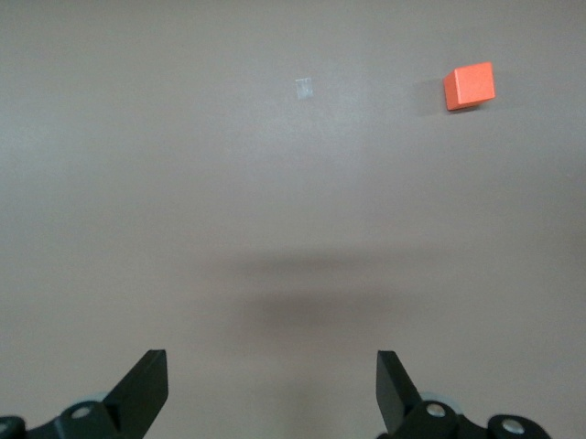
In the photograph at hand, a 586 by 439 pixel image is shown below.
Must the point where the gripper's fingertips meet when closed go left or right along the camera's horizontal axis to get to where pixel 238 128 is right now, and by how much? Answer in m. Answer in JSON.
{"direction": "left", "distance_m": 0.079}

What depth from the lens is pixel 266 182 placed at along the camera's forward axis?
56.3 cm

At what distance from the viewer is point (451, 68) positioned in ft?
1.70

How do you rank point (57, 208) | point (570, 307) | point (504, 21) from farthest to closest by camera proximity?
point (57, 208) → point (570, 307) → point (504, 21)

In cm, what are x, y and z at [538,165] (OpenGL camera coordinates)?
(36.3, 8.6, -52.6)

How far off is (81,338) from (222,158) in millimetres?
410

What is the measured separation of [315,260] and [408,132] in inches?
9.62

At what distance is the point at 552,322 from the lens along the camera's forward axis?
0.55 m

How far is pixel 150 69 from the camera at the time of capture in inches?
21.84

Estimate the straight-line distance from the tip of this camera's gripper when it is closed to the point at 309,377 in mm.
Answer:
479

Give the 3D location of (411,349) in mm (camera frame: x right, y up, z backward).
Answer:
(189, -207, -578)

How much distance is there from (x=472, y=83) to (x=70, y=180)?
2.098 ft

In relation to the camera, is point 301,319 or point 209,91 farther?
point 301,319

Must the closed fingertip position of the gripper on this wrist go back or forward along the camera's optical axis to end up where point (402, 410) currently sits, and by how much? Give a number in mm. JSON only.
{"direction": "back", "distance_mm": 50}

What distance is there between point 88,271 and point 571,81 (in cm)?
81.4

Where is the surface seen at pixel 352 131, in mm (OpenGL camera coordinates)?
(86, 141, -542)

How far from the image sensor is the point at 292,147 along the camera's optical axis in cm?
55.2

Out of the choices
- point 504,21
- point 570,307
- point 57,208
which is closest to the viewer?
point 504,21

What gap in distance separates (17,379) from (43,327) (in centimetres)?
11.6

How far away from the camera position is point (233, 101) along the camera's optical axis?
55.1 centimetres

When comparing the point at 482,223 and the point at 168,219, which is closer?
the point at 482,223

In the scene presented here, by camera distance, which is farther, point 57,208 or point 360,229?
point 57,208

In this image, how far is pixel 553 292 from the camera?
548 mm

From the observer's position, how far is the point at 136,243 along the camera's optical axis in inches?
23.37

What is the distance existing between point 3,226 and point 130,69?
35.3 cm

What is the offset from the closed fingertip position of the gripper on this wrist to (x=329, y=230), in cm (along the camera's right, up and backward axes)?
(6.3, 5.0, -40.0)

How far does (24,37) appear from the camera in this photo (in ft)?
1.85
